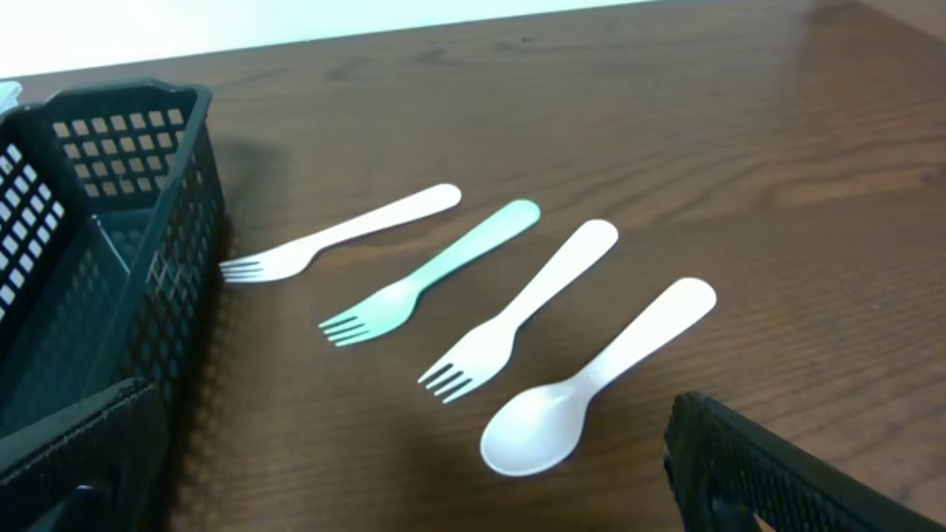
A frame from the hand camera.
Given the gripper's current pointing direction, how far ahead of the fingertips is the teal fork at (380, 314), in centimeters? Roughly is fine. 18
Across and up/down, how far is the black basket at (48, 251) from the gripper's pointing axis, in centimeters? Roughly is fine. left: 23, down: 8
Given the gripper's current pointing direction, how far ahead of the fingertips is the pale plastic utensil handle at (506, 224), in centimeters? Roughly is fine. 24
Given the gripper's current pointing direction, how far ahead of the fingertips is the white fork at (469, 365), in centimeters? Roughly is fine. 14
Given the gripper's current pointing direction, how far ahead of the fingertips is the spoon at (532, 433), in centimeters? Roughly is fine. 11
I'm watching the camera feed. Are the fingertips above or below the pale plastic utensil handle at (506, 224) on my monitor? Below.
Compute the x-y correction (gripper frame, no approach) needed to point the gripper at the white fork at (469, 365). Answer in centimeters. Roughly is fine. right: 3, down: 10
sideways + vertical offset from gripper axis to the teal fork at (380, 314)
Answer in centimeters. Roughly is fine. left: 2, down: 9
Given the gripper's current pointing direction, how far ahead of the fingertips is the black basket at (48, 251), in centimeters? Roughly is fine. 22
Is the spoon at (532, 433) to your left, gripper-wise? No.
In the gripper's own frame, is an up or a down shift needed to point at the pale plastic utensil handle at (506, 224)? down
